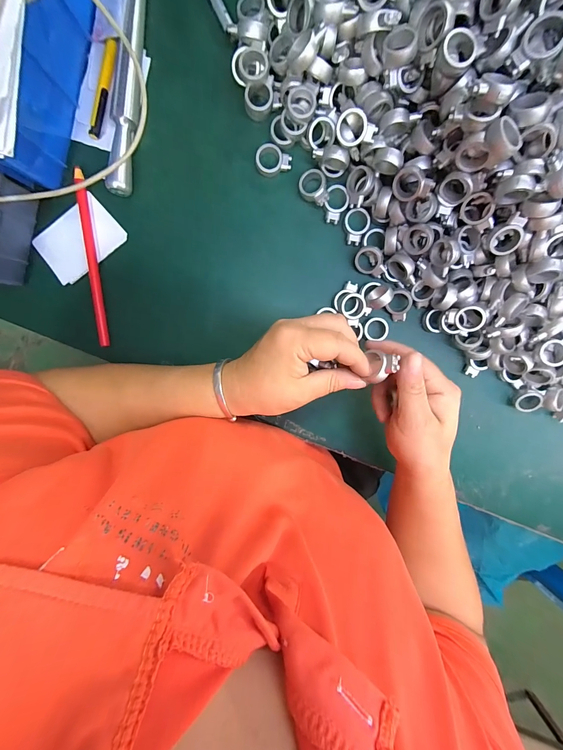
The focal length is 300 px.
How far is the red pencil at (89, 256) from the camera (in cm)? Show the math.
Edge pixels: (78, 166), (105, 347)
True size across the view ≈ 18.5 cm
Size in the image = √((105 - 78)² + (347 - 166)²) = 183 px
Depth = focal length × true size / size in the image = 300 × 18.5 / 183 = 30.3 cm
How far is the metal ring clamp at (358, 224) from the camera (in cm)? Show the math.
Edge pixels: (356, 207), (356, 245)
True size across the view ≈ 3.8 cm
Size in the image = 245 - 207 = 38 px
Depth = focal length × true size / size in the image = 300 × 3.8 / 38 = 30.0 cm
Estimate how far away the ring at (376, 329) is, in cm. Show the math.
Edge pixels: (363, 329), (389, 329)
True size across the view ≈ 2.7 cm
Size in the image = 389 - 363 = 26 px
Depth = focal length × true size / size in the image = 300 × 2.7 / 26 = 31.2 cm
